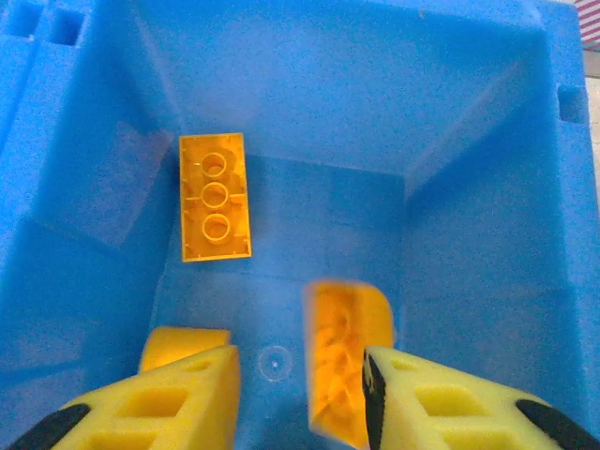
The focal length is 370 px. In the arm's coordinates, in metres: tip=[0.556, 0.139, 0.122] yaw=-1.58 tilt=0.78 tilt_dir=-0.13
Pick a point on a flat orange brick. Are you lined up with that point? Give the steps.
Flat orange brick: pixel (215, 196)
Where the gripper would land if lowered vertically: (279, 355)
Gap right in the image ≈ -0.034 m
Gap up in the image ≈ 0.075 m
Image right, in the arm's axes = (cos(yaw), sin(yaw)) = (cos(-1.58), sin(-1.58)) = (-0.009, -1.000)
Image up, in the arm's axes = (-sin(yaw), cos(yaw)) = (1.000, -0.009)
Move = gap right · image right + gap up · image up = -0.034 · (-0.009, -1.000) + 0.075 · (1.000, -0.009) = (0.075, 0.033) m
Target = tip + move = (0.556, 0.139) + (0.075, 0.033) = (0.631, 0.172) m
Distance to move = √(0.075² + 0.033²) = 0.082 m
Lined up (within 0.02 m)? 0.082 ≥ 0.02, so no
